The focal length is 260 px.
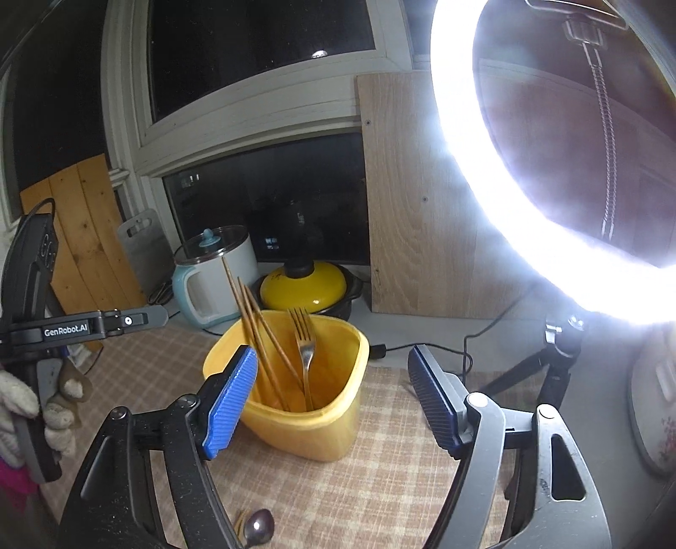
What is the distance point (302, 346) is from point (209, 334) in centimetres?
29.7

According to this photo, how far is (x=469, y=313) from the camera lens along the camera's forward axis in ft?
1.364

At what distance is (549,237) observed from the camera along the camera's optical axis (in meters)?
0.120

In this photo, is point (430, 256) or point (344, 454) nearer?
point (344, 454)

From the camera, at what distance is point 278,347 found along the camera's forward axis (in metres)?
0.266

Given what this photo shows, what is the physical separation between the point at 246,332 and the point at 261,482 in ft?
0.597

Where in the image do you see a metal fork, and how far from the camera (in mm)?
(304, 338), 265 mm

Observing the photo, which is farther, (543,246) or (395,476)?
(395,476)

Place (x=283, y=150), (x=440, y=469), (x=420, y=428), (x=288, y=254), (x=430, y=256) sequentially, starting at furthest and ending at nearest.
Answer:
(x=288, y=254)
(x=283, y=150)
(x=430, y=256)
(x=420, y=428)
(x=440, y=469)

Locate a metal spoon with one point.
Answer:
(258, 528)

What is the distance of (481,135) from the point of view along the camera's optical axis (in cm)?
12.9

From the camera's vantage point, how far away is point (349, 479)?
0.226 m

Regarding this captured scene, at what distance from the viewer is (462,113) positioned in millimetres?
129

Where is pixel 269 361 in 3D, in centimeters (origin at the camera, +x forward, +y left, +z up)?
(26.8, 7.0, -8.8)

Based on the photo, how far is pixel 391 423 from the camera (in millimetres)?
281

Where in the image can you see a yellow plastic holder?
[338,422]

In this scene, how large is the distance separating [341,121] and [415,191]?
178 mm

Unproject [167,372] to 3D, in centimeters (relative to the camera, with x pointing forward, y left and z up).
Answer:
(38.3, 30.2, -16.8)

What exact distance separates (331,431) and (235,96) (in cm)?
54.9

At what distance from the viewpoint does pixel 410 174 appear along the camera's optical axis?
0.352 m
